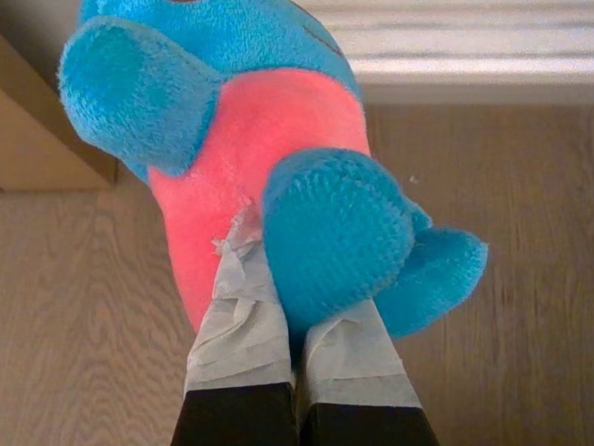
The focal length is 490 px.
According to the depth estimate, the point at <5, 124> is 41.1 centimetres from the camera.
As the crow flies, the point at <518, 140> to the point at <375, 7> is 25.4 centimetres.
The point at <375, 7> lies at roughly 62.7 centimetres from the camera.
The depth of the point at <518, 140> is 68.1 centimetres.
